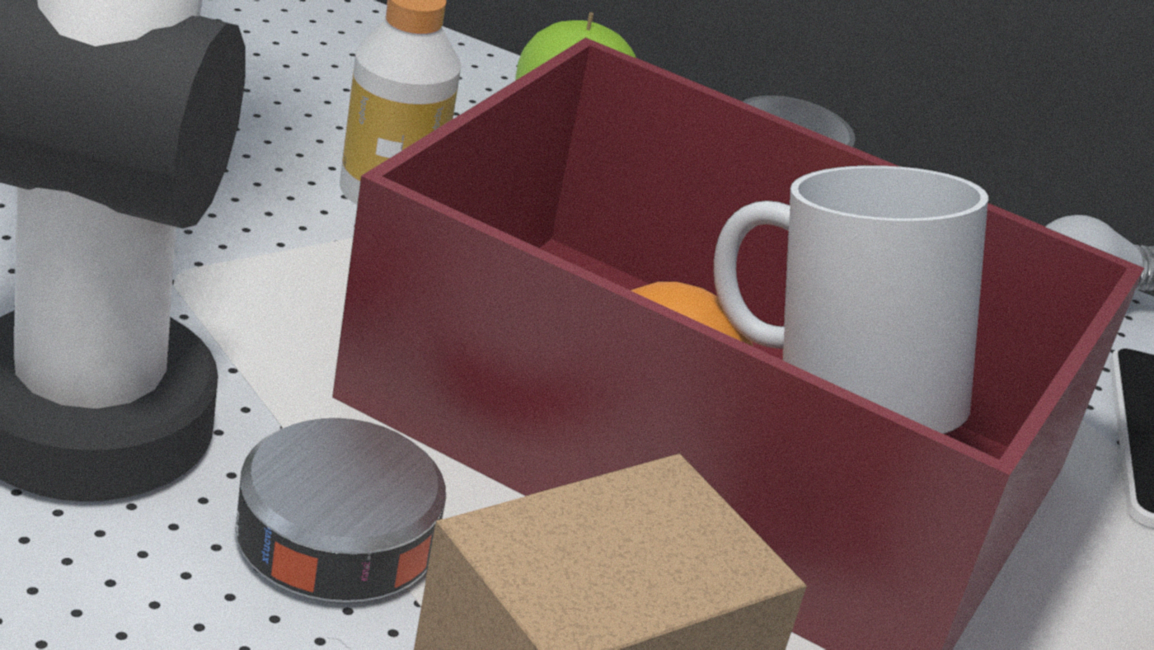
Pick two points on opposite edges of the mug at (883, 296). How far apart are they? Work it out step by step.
Physical span ≈ 11.8 cm
Endpoints: (715, 282), (978, 305)
Apparent span = √((978 − 715)² + (305 − 282)²) = 264 px
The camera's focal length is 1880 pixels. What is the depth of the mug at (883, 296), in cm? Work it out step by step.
Depth = focal length × physical span / apparent span = 1880 × 11.8 / 264 = 84.0 cm
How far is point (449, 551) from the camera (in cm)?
67.2
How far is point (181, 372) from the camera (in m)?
0.815
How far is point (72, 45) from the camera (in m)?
0.701
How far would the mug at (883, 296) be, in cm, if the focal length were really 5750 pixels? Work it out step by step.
Depth = focal length × physical span / apparent span = 5750 × 11.8 / 264 = 257.0 cm
